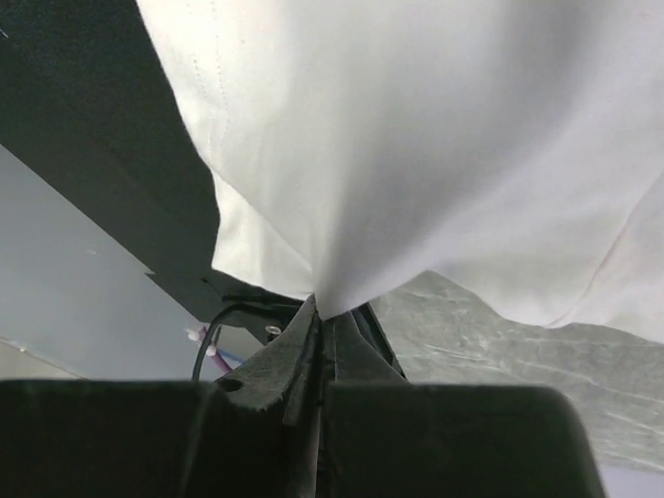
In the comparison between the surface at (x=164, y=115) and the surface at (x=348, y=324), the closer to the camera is the surface at (x=348, y=324).
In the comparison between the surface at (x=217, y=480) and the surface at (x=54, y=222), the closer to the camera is the surface at (x=217, y=480).
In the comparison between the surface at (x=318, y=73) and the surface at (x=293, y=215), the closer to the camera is the surface at (x=318, y=73).
